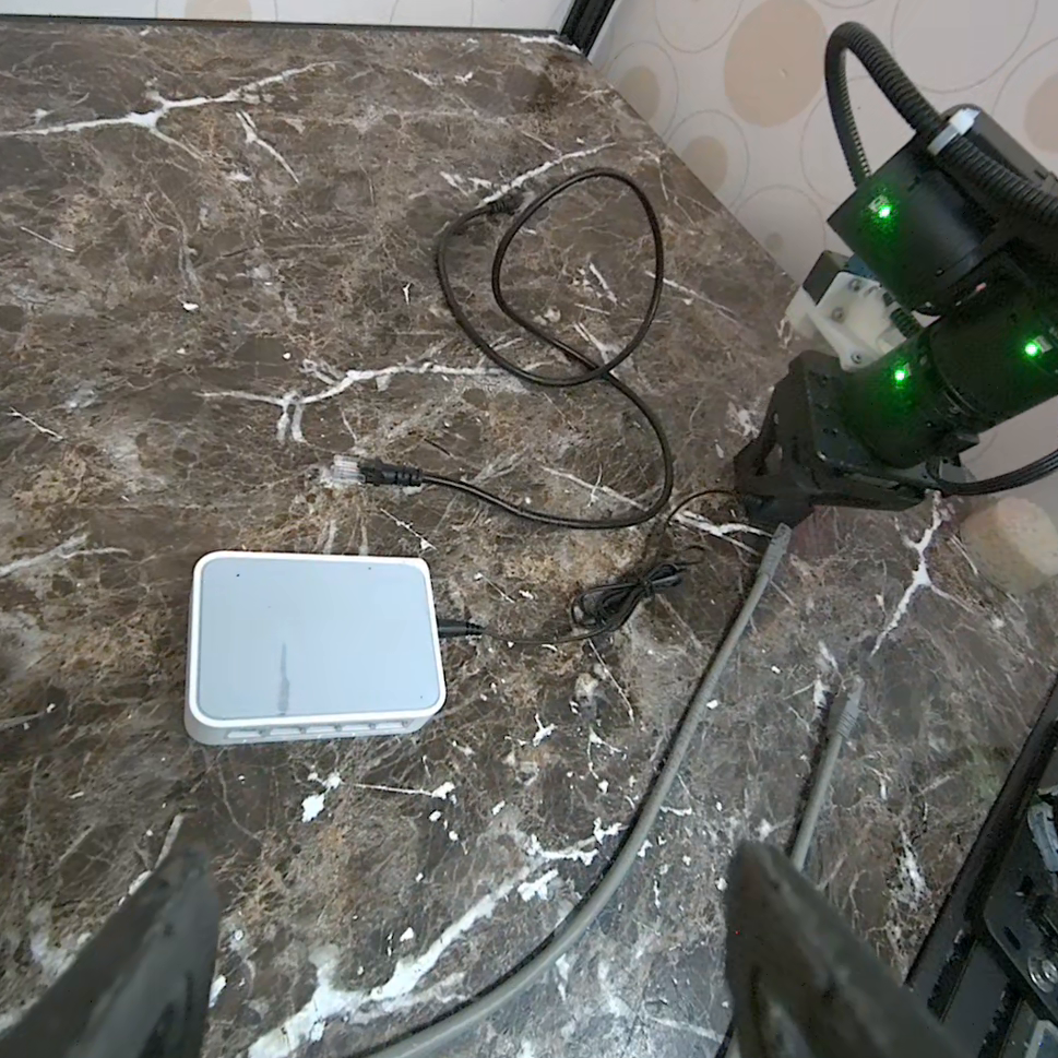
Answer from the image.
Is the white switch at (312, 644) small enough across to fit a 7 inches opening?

Yes.

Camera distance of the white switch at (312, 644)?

Approx. 12 inches.

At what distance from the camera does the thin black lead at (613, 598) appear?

Approx. 16 inches.

